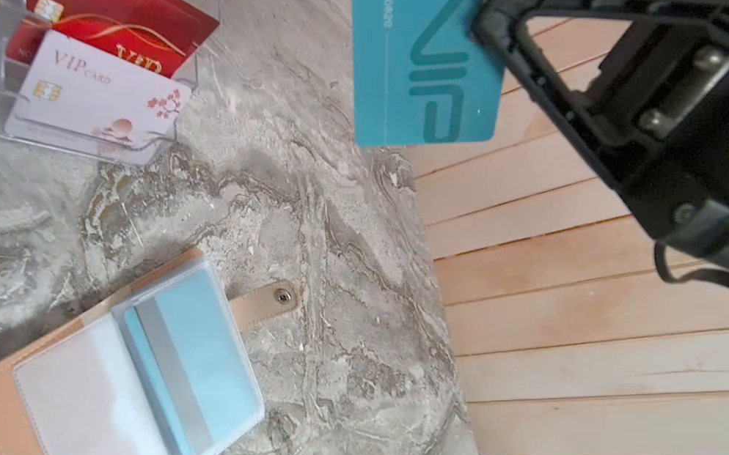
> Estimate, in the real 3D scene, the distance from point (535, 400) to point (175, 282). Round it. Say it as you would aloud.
sixty-one centimetres
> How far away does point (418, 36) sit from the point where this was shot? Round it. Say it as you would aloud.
nineteen centimetres
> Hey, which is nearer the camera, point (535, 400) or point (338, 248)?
point (338, 248)
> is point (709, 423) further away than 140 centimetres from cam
no
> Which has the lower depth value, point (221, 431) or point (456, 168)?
point (221, 431)
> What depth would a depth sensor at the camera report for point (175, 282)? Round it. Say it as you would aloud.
twenty-six centimetres
